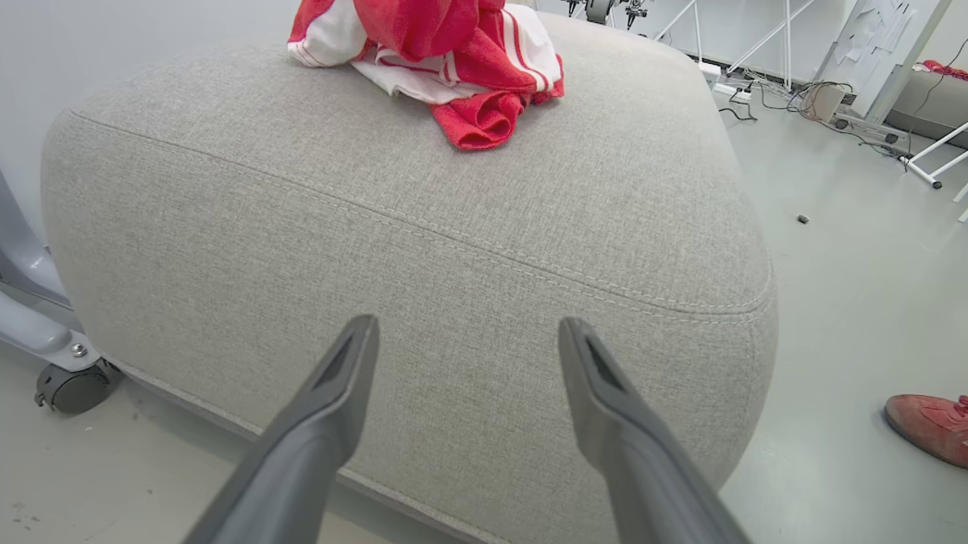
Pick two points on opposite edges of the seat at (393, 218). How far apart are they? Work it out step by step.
Real size ~ 47.2 cm
Edges: (97, 90), (770, 381)
Size in pixels = sqrt((770 - 97)**2 + (381 - 90)**2) = 733 px
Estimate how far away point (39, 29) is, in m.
0.47
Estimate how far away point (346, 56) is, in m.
0.32
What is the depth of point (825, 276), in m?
1.00
